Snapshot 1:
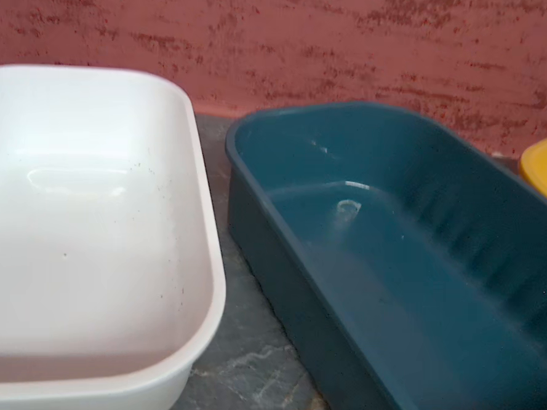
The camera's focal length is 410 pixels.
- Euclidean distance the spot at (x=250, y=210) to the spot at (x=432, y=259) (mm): 147
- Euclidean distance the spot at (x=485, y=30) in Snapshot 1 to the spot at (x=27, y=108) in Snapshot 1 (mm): 392
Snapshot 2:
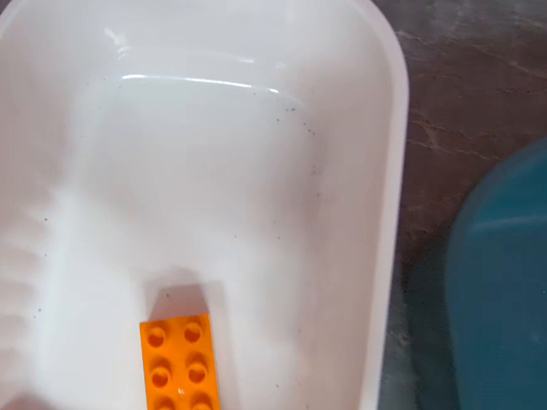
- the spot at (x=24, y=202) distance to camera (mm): 181
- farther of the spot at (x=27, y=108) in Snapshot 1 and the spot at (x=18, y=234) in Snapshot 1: spot at (x=27, y=108) in Snapshot 1
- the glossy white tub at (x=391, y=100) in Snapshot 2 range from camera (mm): 160
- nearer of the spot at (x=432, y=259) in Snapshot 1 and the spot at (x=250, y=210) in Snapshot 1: spot at (x=250, y=210) in Snapshot 1
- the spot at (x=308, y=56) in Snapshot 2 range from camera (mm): 198
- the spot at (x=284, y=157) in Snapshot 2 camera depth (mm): 220
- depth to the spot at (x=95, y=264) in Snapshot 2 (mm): 198
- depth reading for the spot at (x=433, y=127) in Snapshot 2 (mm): 233
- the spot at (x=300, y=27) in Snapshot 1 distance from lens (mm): 413
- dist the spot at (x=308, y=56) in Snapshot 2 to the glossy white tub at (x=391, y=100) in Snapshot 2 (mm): 54
